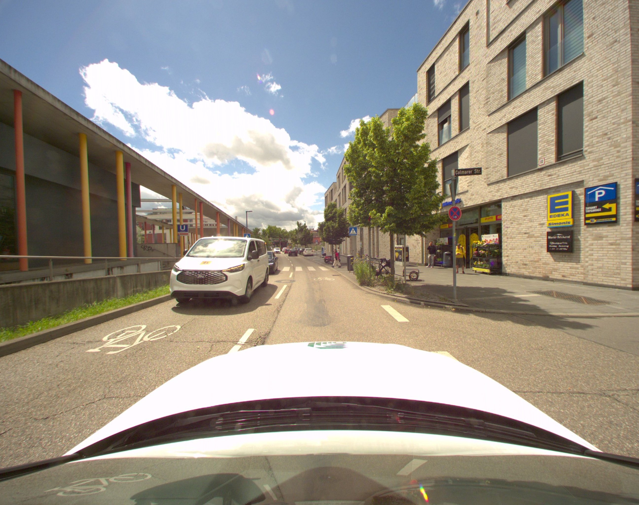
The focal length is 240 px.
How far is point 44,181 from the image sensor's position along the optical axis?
8.94 metres

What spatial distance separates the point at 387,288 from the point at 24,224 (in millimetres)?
12894

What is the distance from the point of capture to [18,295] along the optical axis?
14.2ft

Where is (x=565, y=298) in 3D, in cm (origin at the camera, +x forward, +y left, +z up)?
(652, -659, -128)

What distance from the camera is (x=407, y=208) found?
8.07m

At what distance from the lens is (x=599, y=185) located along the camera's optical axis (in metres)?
7.78

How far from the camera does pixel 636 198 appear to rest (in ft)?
23.2

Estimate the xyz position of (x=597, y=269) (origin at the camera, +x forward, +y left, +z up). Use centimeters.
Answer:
(791, -906, -59)

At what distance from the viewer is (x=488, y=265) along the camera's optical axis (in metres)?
11.9

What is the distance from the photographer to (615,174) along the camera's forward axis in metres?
7.39

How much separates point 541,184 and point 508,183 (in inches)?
58.7

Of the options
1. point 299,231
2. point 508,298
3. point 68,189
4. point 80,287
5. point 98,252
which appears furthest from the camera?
point 299,231

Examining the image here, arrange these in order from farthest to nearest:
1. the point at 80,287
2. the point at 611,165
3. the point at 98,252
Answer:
the point at 98,252, the point at 611,165, the point at 80,287

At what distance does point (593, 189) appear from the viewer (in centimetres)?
794

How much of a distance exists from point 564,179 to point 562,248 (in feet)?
8.10

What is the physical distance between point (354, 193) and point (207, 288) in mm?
6428

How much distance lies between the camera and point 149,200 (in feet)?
73.4

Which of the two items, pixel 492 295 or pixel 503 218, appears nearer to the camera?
pixel 492 295

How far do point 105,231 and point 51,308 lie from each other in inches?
369

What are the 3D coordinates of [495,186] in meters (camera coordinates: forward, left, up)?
(11.56, -8.30, 3.08)

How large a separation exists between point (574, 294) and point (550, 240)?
3155 mm

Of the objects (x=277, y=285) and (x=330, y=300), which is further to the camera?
(x=277, y=285)

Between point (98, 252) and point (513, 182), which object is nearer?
point (513, 182)
